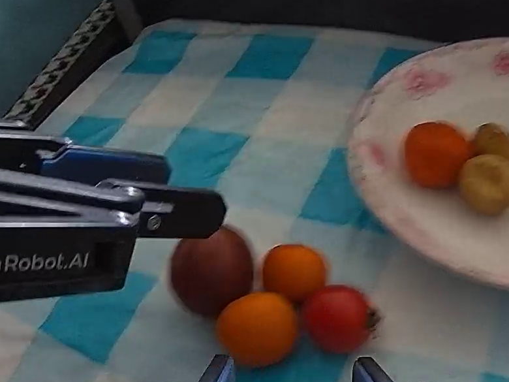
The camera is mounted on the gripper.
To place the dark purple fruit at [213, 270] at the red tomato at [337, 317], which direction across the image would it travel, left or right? right
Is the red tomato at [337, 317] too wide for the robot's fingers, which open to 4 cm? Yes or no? no
